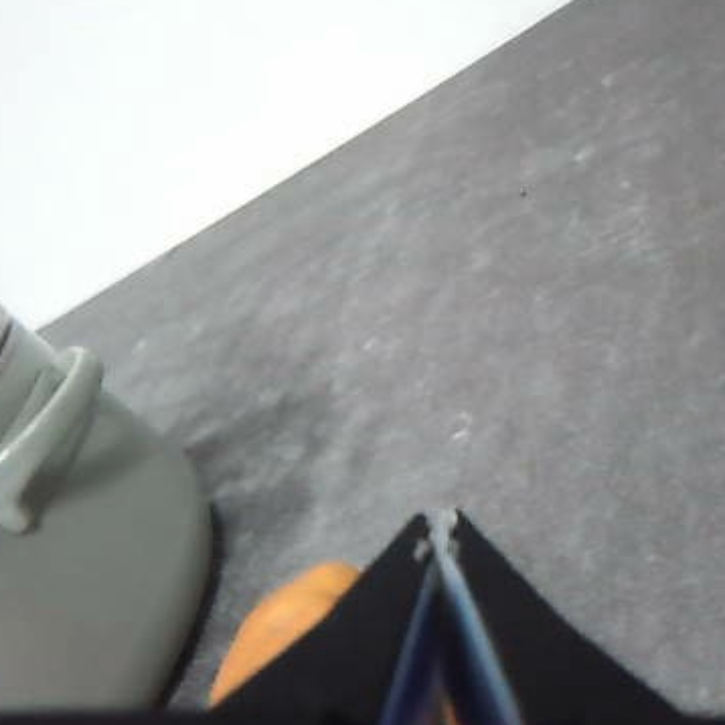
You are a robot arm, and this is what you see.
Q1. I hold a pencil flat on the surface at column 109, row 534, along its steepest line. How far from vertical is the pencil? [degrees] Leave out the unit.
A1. 2

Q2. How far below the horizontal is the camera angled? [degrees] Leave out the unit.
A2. 25

